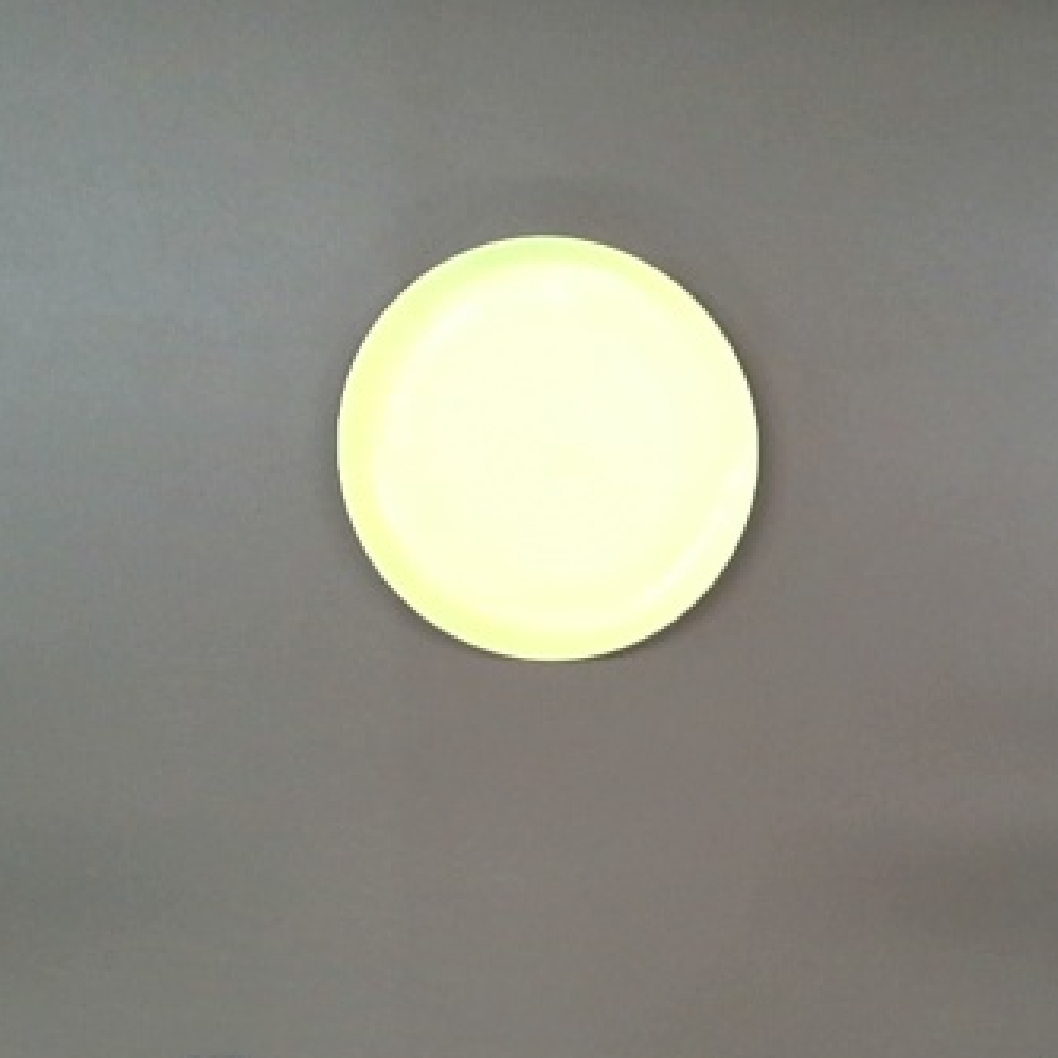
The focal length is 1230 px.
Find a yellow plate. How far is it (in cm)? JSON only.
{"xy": [544, 433], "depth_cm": 55.5}
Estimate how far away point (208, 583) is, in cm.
56.6
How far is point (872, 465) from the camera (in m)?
0.56
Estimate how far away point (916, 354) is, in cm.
55.7
